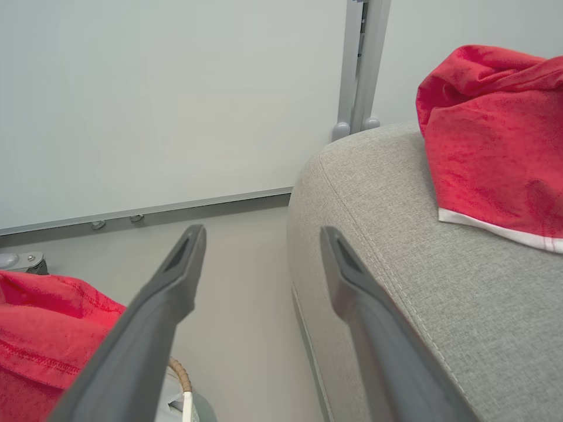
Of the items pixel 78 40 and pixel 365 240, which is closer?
pixel 365 240

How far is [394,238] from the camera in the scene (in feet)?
0.83

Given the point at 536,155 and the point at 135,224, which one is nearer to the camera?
the point at 536,155

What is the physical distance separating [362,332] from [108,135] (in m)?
0.66

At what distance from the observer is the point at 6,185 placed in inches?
23.01

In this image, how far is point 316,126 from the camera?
660mm

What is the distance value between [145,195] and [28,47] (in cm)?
36.1

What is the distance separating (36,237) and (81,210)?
222 mm

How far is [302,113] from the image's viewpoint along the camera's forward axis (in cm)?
63.3

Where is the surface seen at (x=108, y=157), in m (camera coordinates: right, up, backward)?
(-0.385, 0.119, -0.600)

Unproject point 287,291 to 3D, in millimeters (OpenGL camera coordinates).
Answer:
(11, -169, -603)

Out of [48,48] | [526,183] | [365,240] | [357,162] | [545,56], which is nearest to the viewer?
[526,183]

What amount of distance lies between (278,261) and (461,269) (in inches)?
18.64

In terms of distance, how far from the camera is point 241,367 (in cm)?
48.8

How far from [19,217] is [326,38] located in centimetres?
82.1

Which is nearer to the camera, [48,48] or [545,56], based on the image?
[48,48]

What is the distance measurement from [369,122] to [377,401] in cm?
68.0

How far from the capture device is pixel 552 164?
202 millimetres

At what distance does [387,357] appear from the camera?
0.209 ft

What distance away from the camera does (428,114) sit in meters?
0.31

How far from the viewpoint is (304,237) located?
35.6 cm

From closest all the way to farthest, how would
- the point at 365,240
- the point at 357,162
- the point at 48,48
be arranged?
1. the point at 365,240
2. the point at 357,162
3. the point at 48,48

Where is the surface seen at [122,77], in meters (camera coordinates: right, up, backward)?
(-0.299, 0.254, -0.508)
